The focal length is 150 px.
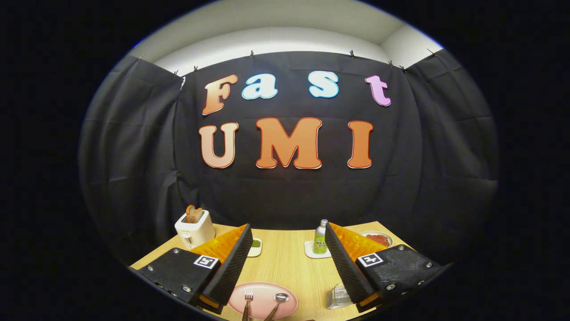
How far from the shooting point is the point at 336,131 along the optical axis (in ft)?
2.483

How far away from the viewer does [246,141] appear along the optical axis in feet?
2.608

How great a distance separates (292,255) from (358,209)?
20.24 inches

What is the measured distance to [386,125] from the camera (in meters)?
0.737

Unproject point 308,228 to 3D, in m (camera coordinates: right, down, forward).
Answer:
(0.121, 0.428, 0.810)

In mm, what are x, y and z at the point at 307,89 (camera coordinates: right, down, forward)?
(113, -523, 748)

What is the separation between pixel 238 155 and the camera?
0.804 meters

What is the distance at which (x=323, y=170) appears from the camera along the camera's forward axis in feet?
2.552

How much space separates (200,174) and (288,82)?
88.4 cm

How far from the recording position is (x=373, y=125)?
743 mm

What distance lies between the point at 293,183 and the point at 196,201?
2.410 ft

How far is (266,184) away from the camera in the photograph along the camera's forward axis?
2.641 feet

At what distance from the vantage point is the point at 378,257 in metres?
0.059

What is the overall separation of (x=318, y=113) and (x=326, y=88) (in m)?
0.218

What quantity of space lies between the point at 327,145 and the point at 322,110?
0.228m

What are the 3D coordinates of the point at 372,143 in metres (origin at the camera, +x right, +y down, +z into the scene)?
(0.492, -0.156, 0.751)

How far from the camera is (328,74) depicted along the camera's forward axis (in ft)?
2.407

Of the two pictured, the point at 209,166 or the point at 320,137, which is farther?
the point at 209,166

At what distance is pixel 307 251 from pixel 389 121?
37.97 inches

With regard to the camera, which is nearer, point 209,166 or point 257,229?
point 257,229
